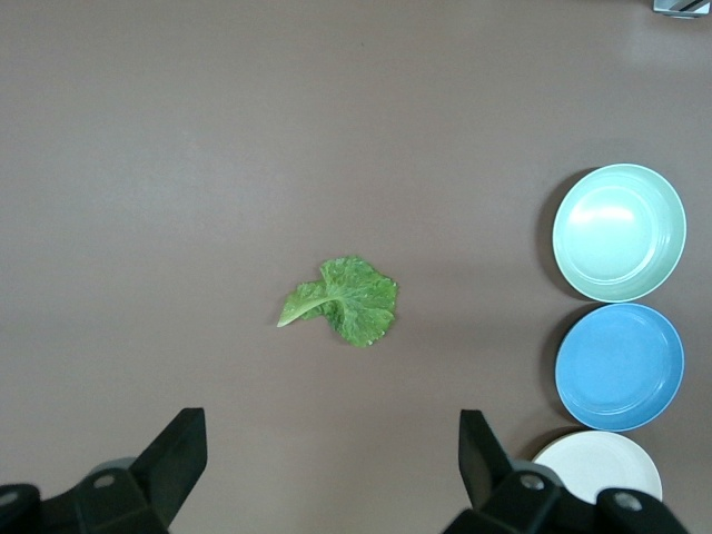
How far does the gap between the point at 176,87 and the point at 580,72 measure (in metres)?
0.56

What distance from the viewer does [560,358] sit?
0.63m

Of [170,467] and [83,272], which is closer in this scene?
[170,467]

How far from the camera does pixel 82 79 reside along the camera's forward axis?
57.2 cm

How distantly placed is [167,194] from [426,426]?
1.661 ft

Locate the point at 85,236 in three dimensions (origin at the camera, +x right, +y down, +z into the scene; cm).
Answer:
(-38.1, -4.9, 59.4)

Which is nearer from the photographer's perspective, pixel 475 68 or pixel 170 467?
pixel 170 467

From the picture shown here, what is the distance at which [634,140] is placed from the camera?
0.62 metres

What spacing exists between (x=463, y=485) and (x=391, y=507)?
0.12m

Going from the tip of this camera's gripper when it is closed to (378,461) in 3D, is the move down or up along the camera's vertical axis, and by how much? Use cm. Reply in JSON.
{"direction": "down", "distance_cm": 22.6}

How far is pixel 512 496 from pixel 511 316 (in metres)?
0.58

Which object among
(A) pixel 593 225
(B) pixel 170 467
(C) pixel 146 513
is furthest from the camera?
(A) pixel 593 225

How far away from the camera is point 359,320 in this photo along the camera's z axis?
2.006 ft

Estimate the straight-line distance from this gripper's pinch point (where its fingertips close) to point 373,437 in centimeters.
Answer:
52.2

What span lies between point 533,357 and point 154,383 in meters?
0.56

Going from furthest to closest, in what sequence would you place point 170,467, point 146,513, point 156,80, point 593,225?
point 593,225 → point 156,80 → point 170,467 → point 146,513

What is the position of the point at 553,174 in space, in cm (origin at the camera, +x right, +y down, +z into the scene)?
(28.1, -14.2, 62.3)

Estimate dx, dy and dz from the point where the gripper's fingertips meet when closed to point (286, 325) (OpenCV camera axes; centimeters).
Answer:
(-9.6, 1.5, 46.1)

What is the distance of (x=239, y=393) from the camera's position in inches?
24.86

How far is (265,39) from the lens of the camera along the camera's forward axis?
0.58 m

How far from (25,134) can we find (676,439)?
41.76 inches

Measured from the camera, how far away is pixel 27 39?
0.56 meters

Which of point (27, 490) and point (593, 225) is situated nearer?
point (27, 490)

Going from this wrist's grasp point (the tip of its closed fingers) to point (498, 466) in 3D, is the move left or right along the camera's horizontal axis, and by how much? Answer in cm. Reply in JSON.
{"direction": "right", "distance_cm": 4.8}

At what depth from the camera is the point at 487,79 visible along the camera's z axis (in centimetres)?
60.3

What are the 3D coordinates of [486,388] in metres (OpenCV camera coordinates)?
(0.193, 0.177, 0.652)

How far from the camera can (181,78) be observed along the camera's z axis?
0.58 meters
